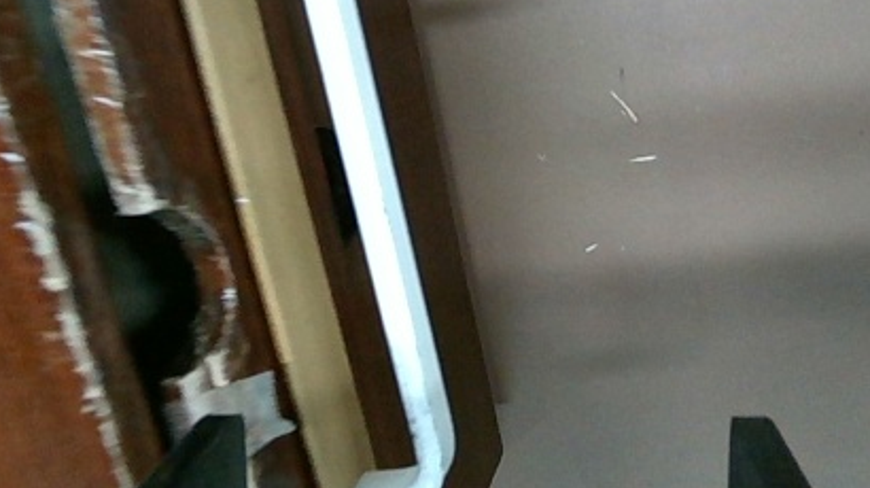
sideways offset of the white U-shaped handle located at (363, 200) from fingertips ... left by 3.5 centimeters
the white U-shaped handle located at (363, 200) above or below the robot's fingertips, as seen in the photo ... above
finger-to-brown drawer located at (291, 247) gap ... 7.4 centimeters
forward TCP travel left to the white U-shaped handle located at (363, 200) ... 4.7 centimeters
